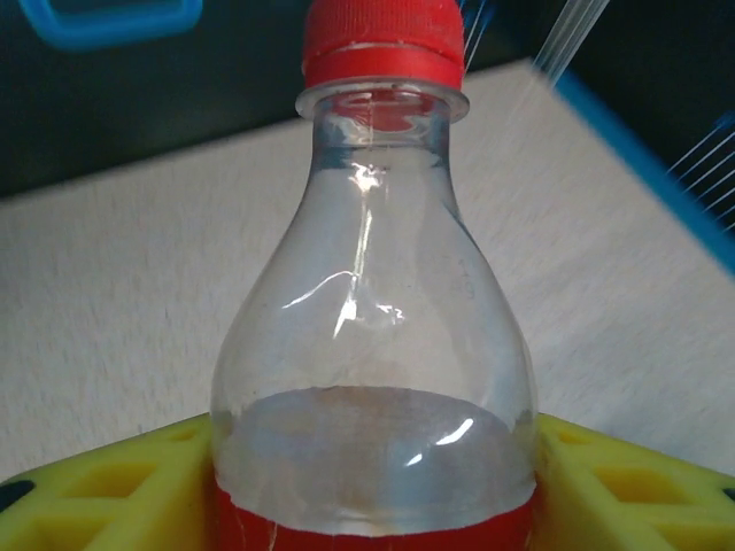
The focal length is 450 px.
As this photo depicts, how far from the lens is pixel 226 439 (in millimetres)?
72

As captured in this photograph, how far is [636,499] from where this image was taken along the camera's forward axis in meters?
0.070

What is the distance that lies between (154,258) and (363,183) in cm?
41.3

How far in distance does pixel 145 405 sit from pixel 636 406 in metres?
0.466

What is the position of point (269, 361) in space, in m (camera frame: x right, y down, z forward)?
(-0.016, 0.014, 0.071)

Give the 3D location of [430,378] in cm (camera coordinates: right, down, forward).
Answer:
(0.9, 1.6, 6.7)

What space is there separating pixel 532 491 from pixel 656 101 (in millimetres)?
725

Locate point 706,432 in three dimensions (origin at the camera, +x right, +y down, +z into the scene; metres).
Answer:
(0.345, 0.160, 0.449)

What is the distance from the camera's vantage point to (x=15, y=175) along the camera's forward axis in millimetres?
425

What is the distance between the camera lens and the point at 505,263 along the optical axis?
19.90 inches

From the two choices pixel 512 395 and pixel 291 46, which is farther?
pixel 291 46

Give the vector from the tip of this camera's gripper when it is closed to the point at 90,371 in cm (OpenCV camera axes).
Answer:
(-23.6, 4.7, 28.2)

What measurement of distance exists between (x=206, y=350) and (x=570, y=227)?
1.443 ft

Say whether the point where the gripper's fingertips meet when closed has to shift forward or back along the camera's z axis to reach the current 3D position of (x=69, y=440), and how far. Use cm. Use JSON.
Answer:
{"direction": "forward", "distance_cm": 25.5}

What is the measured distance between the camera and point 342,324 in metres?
0.069

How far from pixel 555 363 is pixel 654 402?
4.33 inches

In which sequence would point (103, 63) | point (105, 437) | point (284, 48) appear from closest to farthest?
point (105, 437)
point (103, 63)
point (284, 48)

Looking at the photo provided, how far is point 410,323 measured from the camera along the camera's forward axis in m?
0.069

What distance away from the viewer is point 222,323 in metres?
0.415

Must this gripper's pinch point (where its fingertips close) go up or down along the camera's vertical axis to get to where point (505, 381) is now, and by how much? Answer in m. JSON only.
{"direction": "up", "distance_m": 0.017}

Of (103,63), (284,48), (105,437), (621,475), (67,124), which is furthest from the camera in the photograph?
(284,48)

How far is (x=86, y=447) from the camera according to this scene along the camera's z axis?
34.8cm

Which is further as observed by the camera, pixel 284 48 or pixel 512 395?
pixel 284 48

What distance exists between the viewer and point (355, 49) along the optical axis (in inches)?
2.90

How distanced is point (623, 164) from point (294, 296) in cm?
68.2

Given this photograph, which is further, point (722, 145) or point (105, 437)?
point (722, 145)

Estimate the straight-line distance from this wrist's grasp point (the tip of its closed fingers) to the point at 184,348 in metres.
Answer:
0.348
